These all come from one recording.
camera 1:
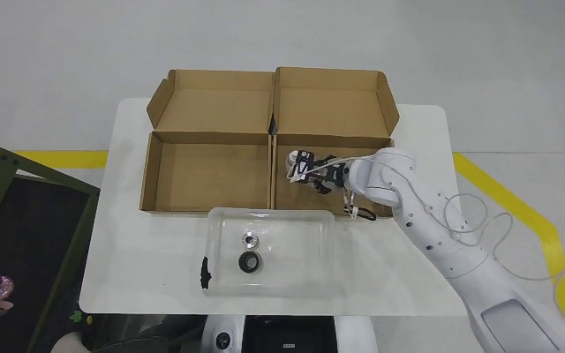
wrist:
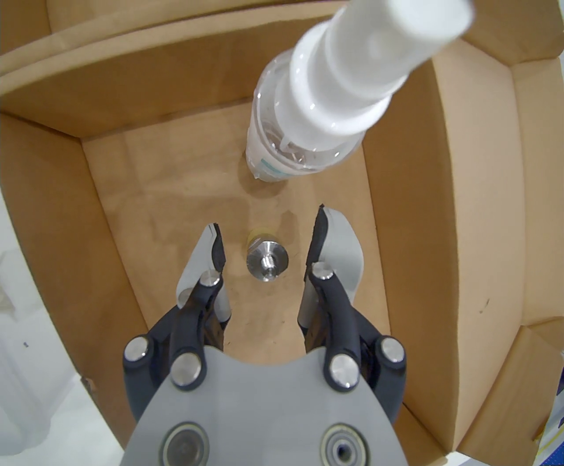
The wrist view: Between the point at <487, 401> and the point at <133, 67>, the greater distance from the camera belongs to the point at <487, 401>.
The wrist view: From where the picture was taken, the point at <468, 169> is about 4.7 in away.
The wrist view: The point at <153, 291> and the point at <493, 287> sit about 10.6 in from each other.
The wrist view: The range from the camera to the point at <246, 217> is 6.4 in.
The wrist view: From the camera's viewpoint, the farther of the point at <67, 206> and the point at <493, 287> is the point at <493, 287>.
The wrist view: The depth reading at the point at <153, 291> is 6.3 in.
